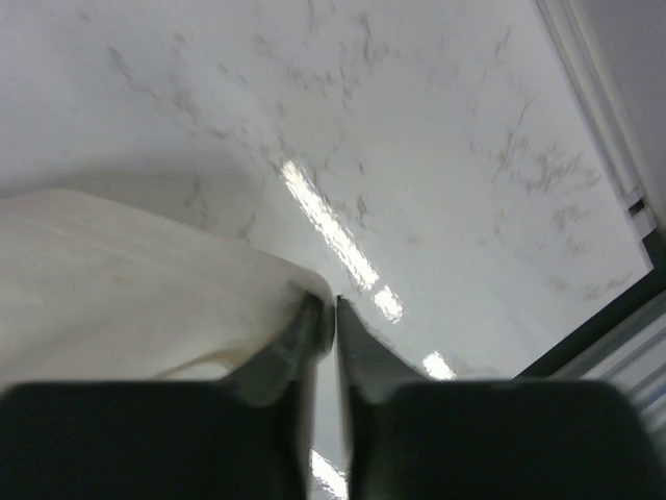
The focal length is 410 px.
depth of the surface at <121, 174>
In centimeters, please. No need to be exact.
21 centimeters
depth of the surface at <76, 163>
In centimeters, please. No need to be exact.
20 centimeters
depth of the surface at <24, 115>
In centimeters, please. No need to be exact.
19 centimeters
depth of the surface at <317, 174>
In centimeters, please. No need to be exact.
23 centimeters
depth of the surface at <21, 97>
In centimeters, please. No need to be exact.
19 centimeters
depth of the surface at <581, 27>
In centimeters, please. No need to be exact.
24 centimeters
